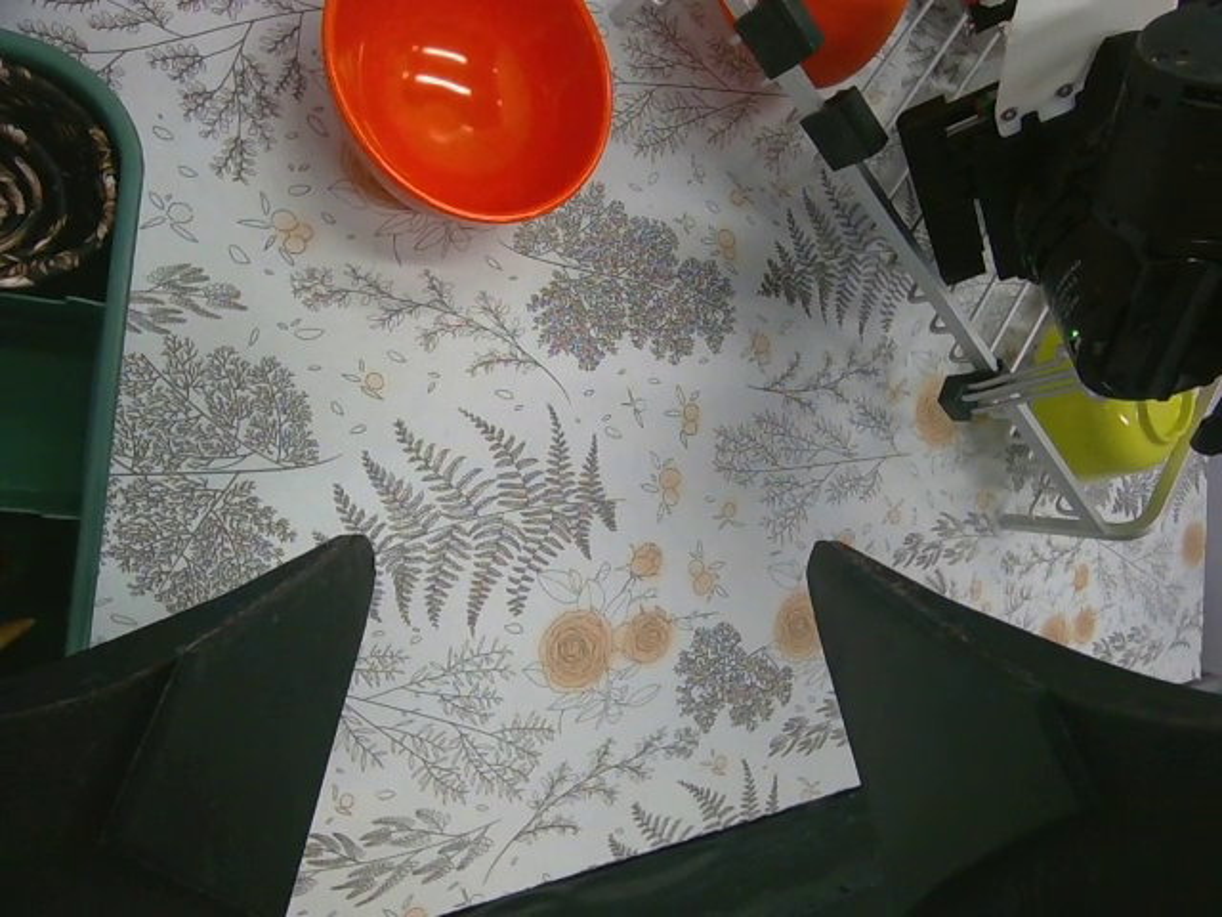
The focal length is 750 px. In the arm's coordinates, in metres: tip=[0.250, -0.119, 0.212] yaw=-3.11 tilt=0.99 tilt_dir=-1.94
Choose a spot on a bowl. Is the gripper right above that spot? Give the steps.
Bowl: pixel (472, 104)
Going straight down, the gripper lands at: (363, 510)
Offset right in the image ≈ 0.034 m
Offset up in the image ≈ 0.165 m
Image right, in the arm's axes = (cos(yaw), sin(yaw)) = (cos(-3.11), sin(-3.11)) = (-1.000, -0.032)
Image up, in the arm's axes = (-sin(yaw), cos(yaw)) = (0.032, -1.000)
Move = offset right × image right + offset up × image up = 0.034 × (-1.000, -0.032) + 0.165 × (0.032, -1.000) = (-0.029, -0.166) m
Target = tip + move = (0.250, -0.119) + (-0.029, -0.166) = (0.221, -0.285) m
Distance to move = √((-0.029)² + (-0.166)²) = 0.169 m
Lined up (within 0.02 m)? 0.169 ≥ 0.02, so no
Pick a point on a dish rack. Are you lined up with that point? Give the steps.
Dish rack: pixel (1075, 501)
Going straight down, the gripper lands at: (363, 510)
Offset right in the image ≈ 0.406 m
Offset up in the image ≈ -0.003 m
Image right, in the arm's axes = (cos(yaw), sin(yaw)) = (cos(-3.11), sin(-3.11)) = (-1.000, -0.032)
Image up, in the arm's axes = (-sin(yaw), cos(yaw)) = (0.032, -1.000)
Move = offset right × image right + offset up × image up = 0.406 × (-1.000, -0.032) + (-0.003) × (0.032, -1.000) = (-0.406, -0.010) m
Target = tip + move = (0.250, -0.119) + (-0.406, -0.010) = (-0.156, -0.129) m
Distance to move = √((-0.406)² + (-0.010)²) = 0.406 m
Lined up (within 0.02 m)? 0.406 ≥ 0.02, so no
